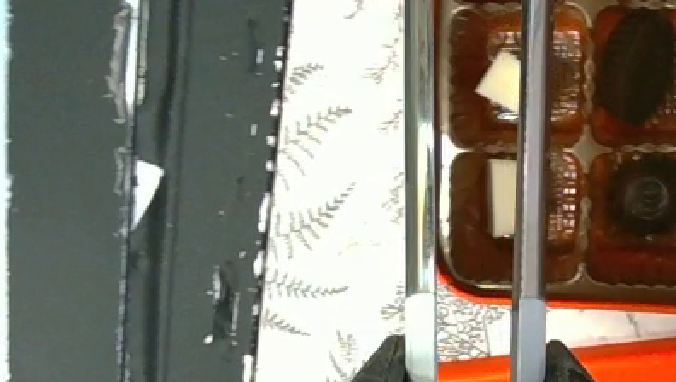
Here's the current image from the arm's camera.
[INFO] the surface at x=332, y=212 depth value: 0.304 meters
[INFO] more distant of the surface at x=147, y=311 / the surface at x=439, y=265: The surface at x=147, y=311
[INFO] farther object (the surface at x=569, y=154 | the surface at x=96, y=258): The surface at x=96, y=258
[INFO] the surface at x=168, y=190 distance from lens: 0.329 meters
[INFO] sensor-to-surface at x=89, y=183 distance: 0.338 meters
